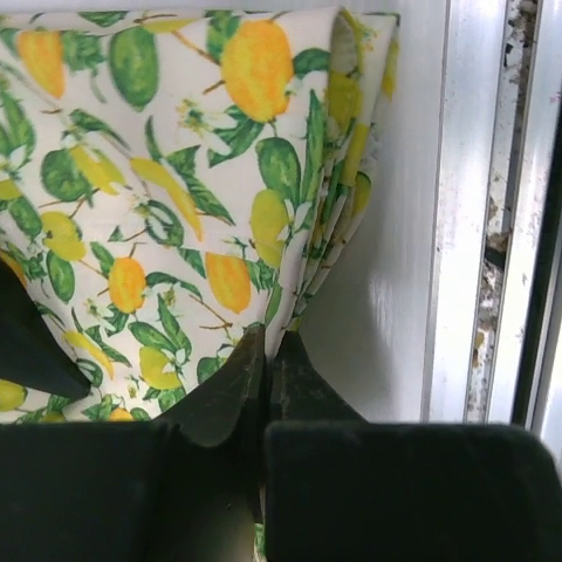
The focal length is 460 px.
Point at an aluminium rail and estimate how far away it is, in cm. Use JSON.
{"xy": [477, 234], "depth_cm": 15.4}
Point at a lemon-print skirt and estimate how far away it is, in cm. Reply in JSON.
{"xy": [125, 211], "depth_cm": 17.1}
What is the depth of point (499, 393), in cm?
17.5
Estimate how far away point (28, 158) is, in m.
0.172
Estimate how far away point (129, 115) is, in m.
0.149
